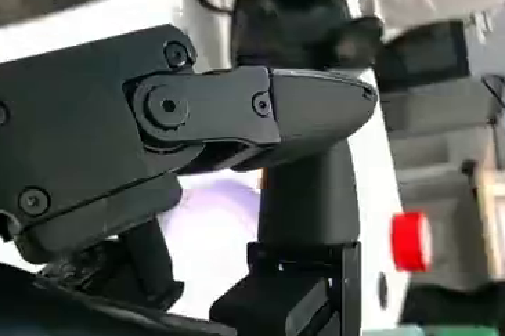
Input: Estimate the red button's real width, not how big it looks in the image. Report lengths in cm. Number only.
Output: 6.0
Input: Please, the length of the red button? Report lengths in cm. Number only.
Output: 9.3
